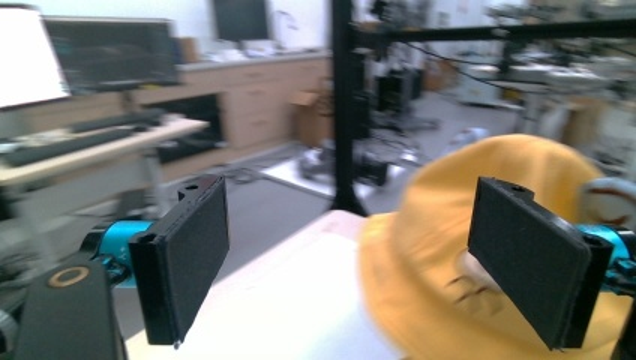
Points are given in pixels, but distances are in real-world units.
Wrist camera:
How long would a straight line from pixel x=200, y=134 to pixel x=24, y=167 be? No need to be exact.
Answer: 6 ft.
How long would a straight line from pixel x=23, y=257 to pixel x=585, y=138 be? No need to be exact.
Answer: 13 ft.
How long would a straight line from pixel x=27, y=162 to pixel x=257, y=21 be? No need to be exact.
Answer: 9 ft.
